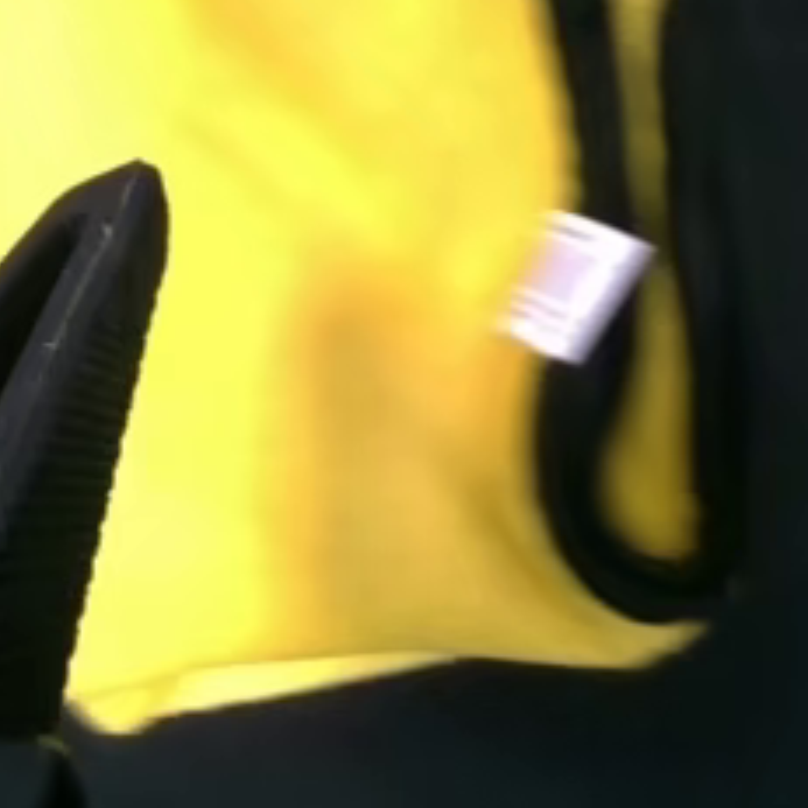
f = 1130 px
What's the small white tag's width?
0.016 m.
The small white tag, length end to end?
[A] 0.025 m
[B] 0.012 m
[A] 0.025 m
